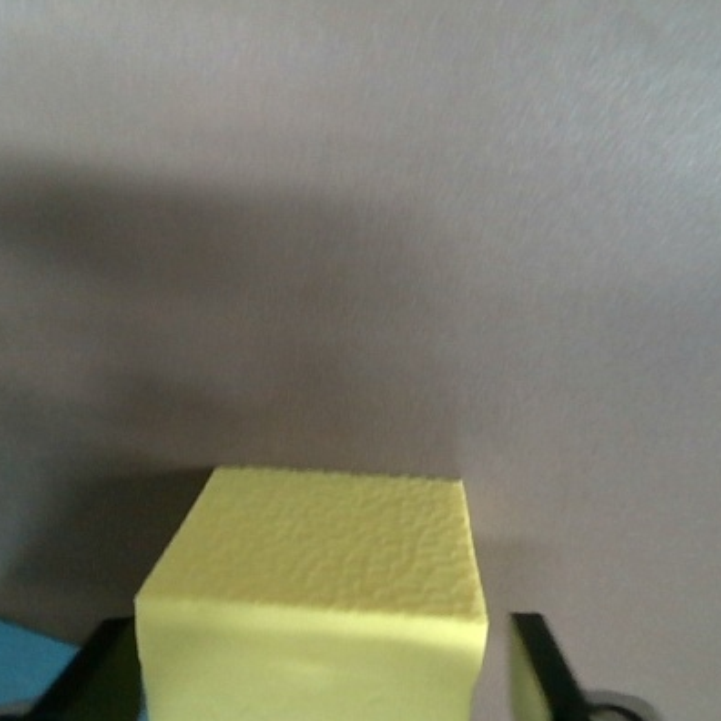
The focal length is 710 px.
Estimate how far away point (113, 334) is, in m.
0.166
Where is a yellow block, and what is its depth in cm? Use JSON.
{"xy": [312, 616], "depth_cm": 11.7}
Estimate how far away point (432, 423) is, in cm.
16.8
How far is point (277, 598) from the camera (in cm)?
12.0
